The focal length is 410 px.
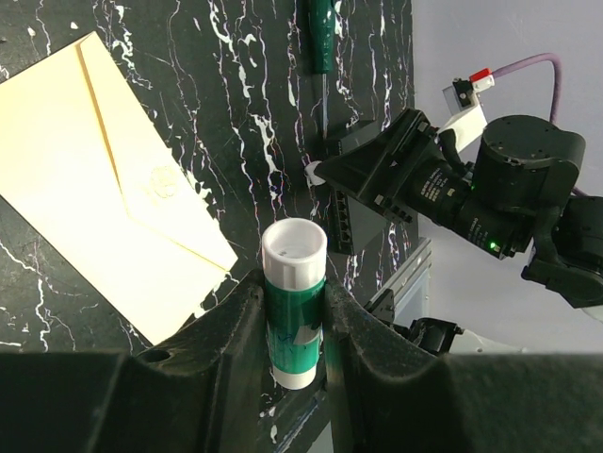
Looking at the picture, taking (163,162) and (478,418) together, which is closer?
(478,418)

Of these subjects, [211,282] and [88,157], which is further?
[211,282]

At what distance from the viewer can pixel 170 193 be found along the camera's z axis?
1.075ft

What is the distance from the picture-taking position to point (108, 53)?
0.274m

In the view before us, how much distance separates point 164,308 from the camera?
0.338 metres

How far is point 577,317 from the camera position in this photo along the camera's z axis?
74.2 cm

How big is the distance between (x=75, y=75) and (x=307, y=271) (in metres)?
0.232

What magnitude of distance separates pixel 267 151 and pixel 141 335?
211 mm

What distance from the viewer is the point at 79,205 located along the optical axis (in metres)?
0.272

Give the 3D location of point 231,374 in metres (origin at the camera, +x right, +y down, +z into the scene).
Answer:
(-0.013, 0.027, 0.074)

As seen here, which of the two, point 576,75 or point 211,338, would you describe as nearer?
point 211,338

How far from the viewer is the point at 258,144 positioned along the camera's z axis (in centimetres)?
40.8

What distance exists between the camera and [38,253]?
25.6 centimetres

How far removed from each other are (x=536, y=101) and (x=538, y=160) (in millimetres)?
433

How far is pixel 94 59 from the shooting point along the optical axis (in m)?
0.268

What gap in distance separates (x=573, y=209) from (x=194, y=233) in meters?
0.319

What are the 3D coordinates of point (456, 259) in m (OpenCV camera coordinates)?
(0.319, 0.067, 0.840)
